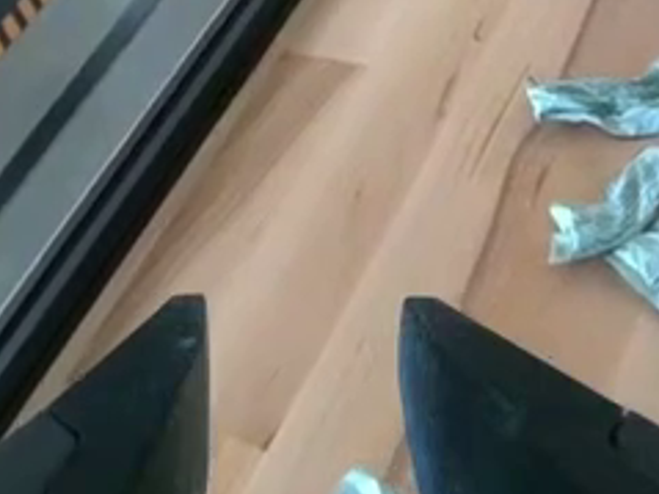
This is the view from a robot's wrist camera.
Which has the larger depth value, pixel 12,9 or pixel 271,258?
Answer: Between pixel 12,9 and pixel 271,258, the more distant from the lens is pixel 12,9.
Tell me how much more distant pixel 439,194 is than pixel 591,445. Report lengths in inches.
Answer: The extra depth of pixel 439,194 over pixel 591,445 is 9.9 inches.
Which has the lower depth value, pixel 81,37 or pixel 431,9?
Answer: When pixel 81,37 and pixel 431,9 are compared by distance to the camera, the closer is pixel 431,9.
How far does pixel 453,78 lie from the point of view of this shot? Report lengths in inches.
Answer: The distance from the camera to pixel 453,78 is 13.9 inches.
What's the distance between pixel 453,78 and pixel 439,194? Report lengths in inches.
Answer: The actual distance between pixel 453,78 and pixel 439,194 is close to 2.2 inches.
